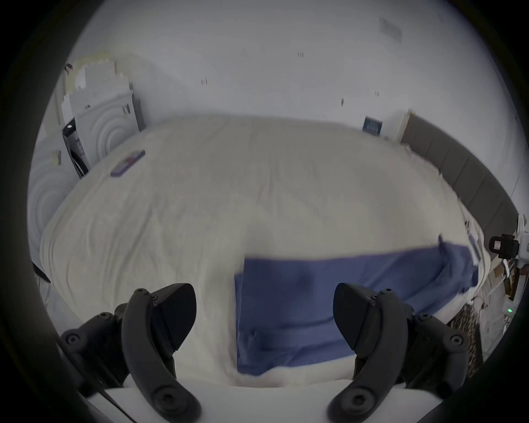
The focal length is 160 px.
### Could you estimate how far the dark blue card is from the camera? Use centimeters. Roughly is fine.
94cm

